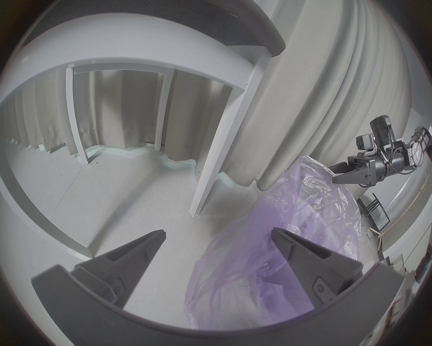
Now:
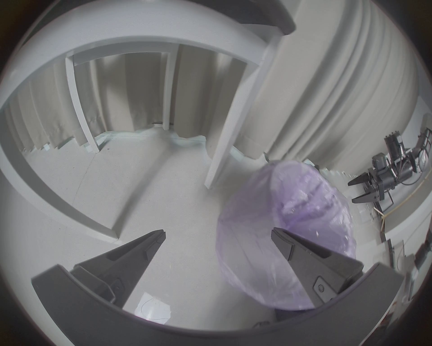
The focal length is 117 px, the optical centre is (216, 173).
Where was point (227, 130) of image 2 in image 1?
[212, 158]
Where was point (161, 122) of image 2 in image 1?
[153, 142]
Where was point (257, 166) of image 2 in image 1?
[248, 193]
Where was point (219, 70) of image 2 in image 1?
[212, 95]
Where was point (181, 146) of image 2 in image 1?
[170, 168]
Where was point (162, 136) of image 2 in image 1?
[152, 157]
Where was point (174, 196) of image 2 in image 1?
[155, 221]
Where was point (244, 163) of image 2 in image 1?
[234, 190]
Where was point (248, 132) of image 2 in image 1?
[239, 159]
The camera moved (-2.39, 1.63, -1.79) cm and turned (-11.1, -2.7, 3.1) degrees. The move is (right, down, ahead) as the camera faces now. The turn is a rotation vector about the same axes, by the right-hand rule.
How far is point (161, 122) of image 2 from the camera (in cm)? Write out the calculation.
Same point in image 1: (153, 142)
Lens distortion: too large to triangulate
Depth: about 52.2 cm
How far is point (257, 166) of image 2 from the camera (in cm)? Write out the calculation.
Same point in image 1: (248, 193)
Lens distortion: small
Without the rotation = (248, 193) rotated by (11.1, 2.7, -3.1) degrees = (254, 168)
Shift in x = 254 - 257 = -3 px, too small to triangulate
Depth: about 55.9 cm
